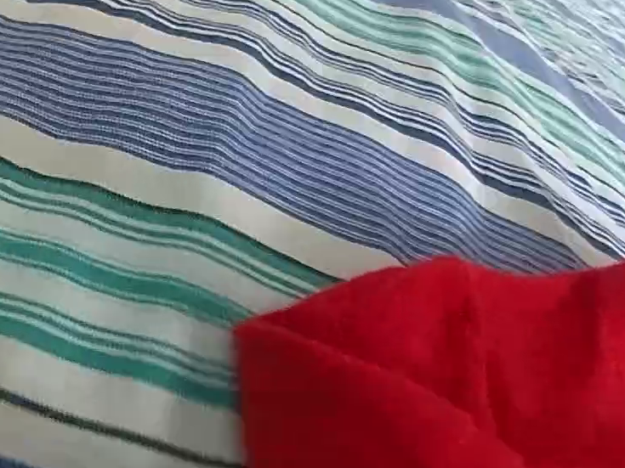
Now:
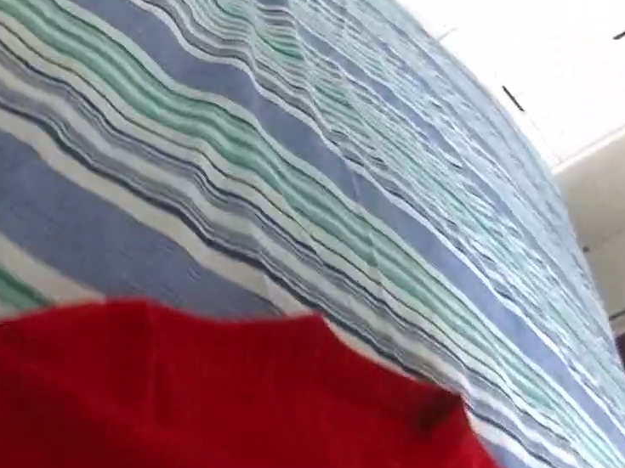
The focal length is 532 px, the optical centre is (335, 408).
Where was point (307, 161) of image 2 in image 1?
[540, 80]
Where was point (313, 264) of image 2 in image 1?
[591, 198]
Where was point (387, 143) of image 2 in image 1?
[591, 59]
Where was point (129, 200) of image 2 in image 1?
[380, 130]
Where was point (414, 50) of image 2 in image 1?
out of view
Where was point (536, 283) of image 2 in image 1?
out of view
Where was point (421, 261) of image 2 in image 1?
out of view
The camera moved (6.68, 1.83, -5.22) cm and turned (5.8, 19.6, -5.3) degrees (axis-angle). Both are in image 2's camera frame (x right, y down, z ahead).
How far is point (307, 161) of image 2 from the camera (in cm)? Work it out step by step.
Same point in image 1: (540, 80)
Lens distortion: too large to triangulate
Estimated depth ≈ 38.0 cm
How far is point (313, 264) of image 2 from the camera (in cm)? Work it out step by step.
Same point in image 1: (591, 198)
Lens distortion: too large to triangulate
Estimated depth ≈ 33.3 cm
